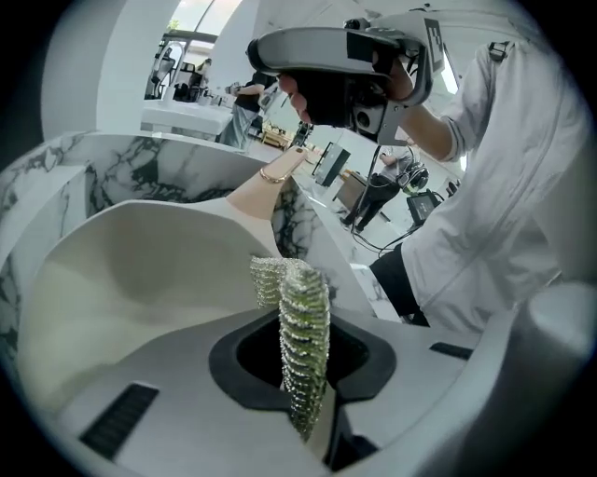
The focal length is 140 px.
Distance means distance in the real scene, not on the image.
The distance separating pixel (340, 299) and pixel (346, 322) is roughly 3.3 centimetres.
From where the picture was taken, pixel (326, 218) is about 15.0 centimetres away.
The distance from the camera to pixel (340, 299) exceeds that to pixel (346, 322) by 3.3 centimetres.
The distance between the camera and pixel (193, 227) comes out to 12.1 centimetres.
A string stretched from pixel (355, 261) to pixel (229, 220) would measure 12.1 centimetres.
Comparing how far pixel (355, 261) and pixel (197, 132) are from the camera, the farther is pixel (197, 132).
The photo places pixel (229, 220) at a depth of 12.6 centimetres.
